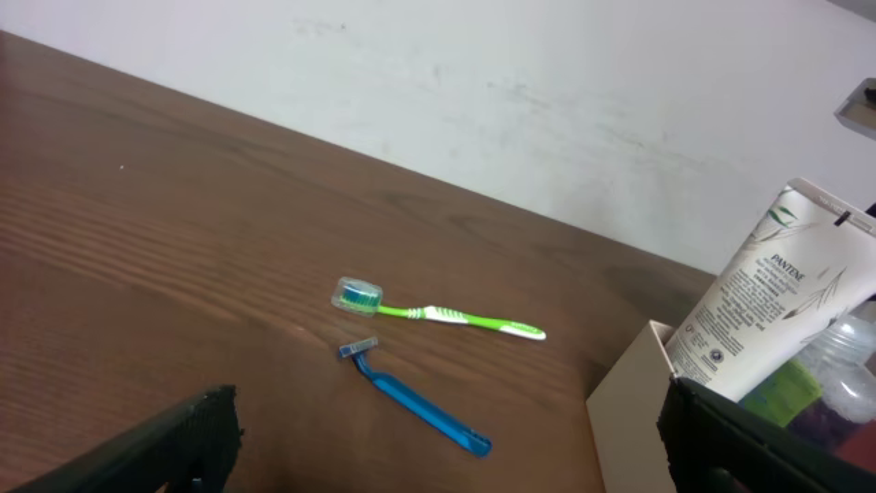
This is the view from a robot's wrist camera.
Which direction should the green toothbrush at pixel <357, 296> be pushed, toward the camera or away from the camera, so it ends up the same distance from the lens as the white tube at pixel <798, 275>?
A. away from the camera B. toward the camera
B
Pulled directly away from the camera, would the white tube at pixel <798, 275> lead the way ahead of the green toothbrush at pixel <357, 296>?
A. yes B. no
B
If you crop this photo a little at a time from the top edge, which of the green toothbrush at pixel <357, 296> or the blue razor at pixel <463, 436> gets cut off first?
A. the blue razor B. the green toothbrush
B
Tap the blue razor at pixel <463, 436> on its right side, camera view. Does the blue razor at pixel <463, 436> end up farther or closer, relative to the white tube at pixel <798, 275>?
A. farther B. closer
A
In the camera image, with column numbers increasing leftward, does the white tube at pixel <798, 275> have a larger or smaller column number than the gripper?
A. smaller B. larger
A
